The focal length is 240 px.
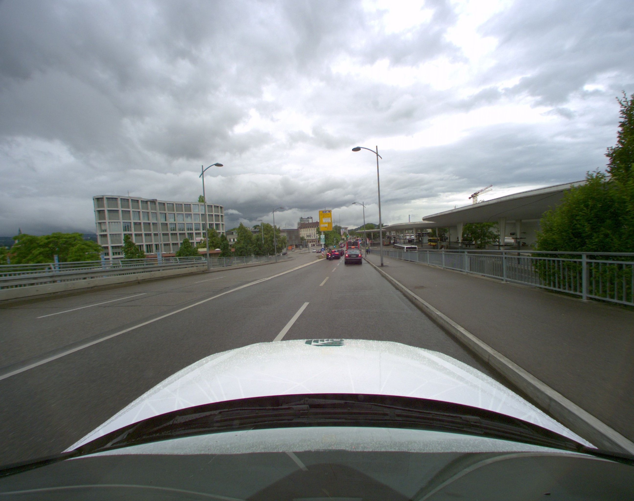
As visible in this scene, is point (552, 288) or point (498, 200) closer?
point (552, 288)

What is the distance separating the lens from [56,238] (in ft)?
148

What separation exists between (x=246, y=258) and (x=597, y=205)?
30.3 m

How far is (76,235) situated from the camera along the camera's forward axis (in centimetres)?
4750

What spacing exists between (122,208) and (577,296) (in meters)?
96.7

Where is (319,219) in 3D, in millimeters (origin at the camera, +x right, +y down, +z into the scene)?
(-334, -5273, 43366)

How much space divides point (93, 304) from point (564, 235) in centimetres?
1263

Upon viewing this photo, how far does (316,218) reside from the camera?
4332 cm

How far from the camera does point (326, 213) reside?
4318 centimetres

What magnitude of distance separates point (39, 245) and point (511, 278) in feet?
243

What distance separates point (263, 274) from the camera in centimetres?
1503

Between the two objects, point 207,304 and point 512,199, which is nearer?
point 207,304

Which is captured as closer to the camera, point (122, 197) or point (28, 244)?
point (28, 244)

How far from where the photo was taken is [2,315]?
6143 millimetres

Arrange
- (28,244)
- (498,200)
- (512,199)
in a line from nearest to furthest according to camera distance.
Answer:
(512,199) < (498,200) < (28,244)

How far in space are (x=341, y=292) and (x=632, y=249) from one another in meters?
6.40

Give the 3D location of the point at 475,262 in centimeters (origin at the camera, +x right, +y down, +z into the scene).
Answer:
(594, 52, 915)

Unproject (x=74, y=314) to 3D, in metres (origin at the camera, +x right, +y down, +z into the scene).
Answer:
(-6.24, 1.63, 6.01)

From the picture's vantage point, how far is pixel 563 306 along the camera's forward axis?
15.0ft

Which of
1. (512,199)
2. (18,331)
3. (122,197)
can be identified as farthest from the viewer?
(122,197)

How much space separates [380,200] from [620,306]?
44.8ft

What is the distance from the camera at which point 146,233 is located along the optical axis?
7911 cm

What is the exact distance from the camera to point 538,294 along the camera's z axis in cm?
548
